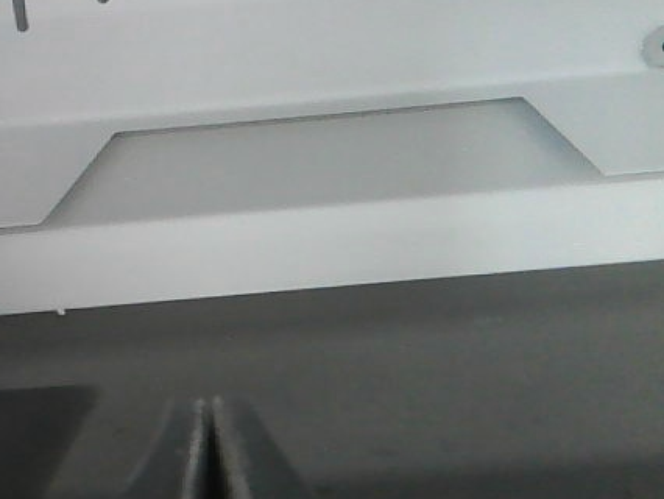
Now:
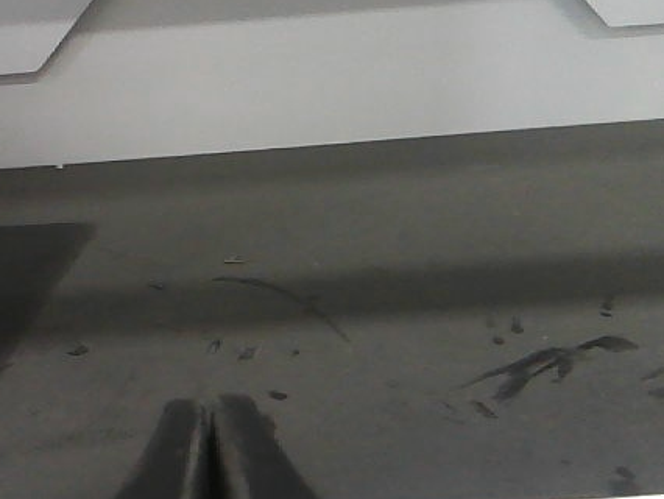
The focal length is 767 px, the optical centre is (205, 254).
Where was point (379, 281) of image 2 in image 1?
[390, 468]
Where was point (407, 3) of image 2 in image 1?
[403, 155]
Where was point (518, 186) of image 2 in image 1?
[523, 344]
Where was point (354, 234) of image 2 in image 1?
[361, 405]
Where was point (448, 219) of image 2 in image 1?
[455, 385]
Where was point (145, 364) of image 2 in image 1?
out of view
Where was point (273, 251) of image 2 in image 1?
[279, 426]
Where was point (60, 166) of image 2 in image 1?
[61, 311]
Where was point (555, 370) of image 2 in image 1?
out of view
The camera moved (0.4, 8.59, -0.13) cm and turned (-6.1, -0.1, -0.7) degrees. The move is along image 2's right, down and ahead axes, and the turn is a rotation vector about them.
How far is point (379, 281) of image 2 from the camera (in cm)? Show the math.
In image 1: (390, 468)
Lens distortion: small
Corrected for the turn = (390, 468) rotated by (6.1, 0.1, 0.7) degrees = (385, 384)
Shift in y = 384 − 281 = 103 px
Pixels from centre = 384 − 254 = 130 px
Depth = (focal length × move down − pixels from centre × move ahead) / shift = (767 × 8.59 − 130 × (-0.13)) / 103 = (6588.53 − (-16.9)) / 103 = 6605.43 / 103 = 64.1 cm
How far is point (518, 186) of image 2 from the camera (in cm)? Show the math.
In image 1: (523, 344)
Lens distortion: small
Corrected for the turn = (523, 344) rotated by (6.1, 0.1, 0.7) degrees = (522, 266)
Shift in y = 266 − 186 = 80 px
Pixels from centre = 266 − 254 = 12 px
Depth = (focal length × move down − pixels from centre × move ahead) / shift = (767 × 8.59 − 12 × (-0.13)) / 80 = (6588.53 − (-1.56)) / 80 = 6590.09 / 80 = 82.4 cm
